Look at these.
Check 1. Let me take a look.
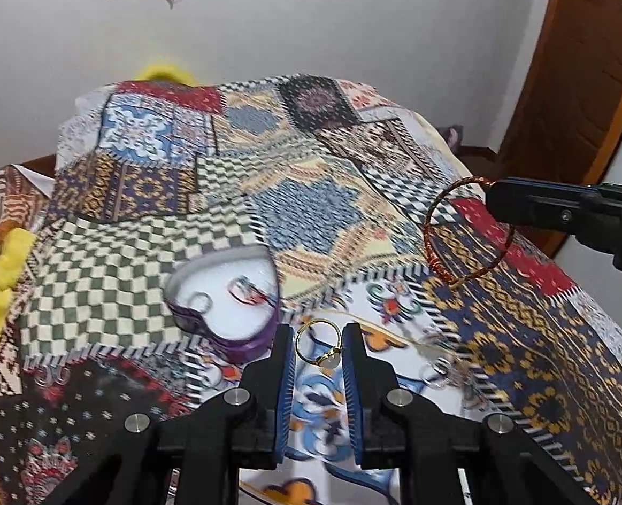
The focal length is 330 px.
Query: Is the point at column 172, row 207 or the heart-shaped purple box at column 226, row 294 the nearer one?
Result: The point at column 172, row 207 and the heart-shaped purple box at column 226, row 294 differ in depth, and the closer of them is the heart-shaped purple box at column 226, row 294.
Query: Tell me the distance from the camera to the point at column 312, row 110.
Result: Seen from the camera, the point at column 312, row 110 lies at a depth of 697 mm.
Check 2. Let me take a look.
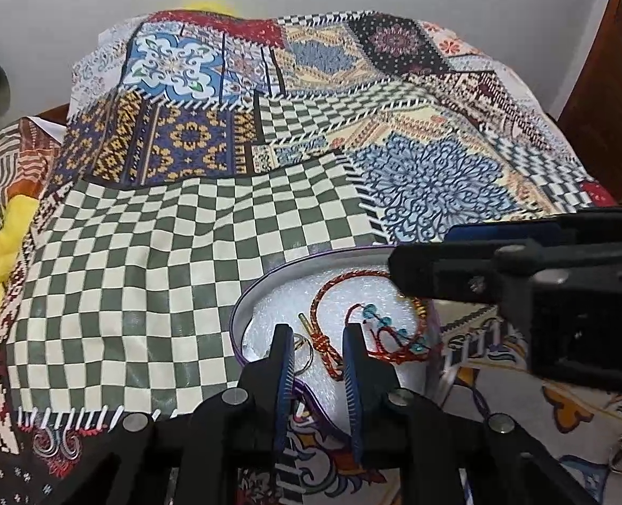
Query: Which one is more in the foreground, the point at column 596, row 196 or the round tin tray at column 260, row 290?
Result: In the comparison between the point at column 596, row 196 and the round tin tray at column 260, row 290, the closer to the camera is the round tin tray at column 260, row 290.
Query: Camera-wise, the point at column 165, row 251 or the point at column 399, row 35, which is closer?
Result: Of the point at column 165, row 251 and the point at column 399, row 35, the camera is closer to the point at column 165, row 251.
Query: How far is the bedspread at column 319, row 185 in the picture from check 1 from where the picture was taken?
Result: The bedspread at column 319, row 185 in the picture from check 1 sits 408 mm from the camera.
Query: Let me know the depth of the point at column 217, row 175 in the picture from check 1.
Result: From where the picture was taken, the point at column 217, row 175 in the picture from check 1 is about 484 mm away.
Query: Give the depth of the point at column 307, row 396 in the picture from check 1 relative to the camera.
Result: The distance from the camera to the point at column 307, row 396 in the picture from check 1 is 195 mm.
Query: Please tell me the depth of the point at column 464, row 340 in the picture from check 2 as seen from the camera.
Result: The camera is separated from the point at column 464, row 340 in the picture from check 2 by 163 mm.
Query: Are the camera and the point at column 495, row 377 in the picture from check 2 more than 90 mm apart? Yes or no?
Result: Yes.
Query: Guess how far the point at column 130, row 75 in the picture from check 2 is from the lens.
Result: The depth of the point at column 130, row 75 in the picture from check 2 is 291 mm.
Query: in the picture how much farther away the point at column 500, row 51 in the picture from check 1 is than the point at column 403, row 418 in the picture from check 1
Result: The camera's distance to the point at column 500, row 51 in the picture from check 1 is greater than its distance to the point at column 403, row 418 in the picture from check 1 by 1410 mm.
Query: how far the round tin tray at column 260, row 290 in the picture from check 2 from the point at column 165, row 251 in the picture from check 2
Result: Straight-line distance, the round tin tray at column 260, row 290 in the picture from check 2 to the point at column 165, row 251 in the picture from check 2: 81 mm.
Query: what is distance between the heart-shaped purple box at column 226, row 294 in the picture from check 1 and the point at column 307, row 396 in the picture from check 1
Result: The heart-shaped purple box at column 226, row 294 in the picture from check 1 and the point at column 307, row 396 in the picture from check 1 are 112 mm apart.
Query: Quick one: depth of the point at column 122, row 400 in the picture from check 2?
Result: The point at column 122, row 400 in the picture from check 2 lies at roughly 142 mm from the camera.
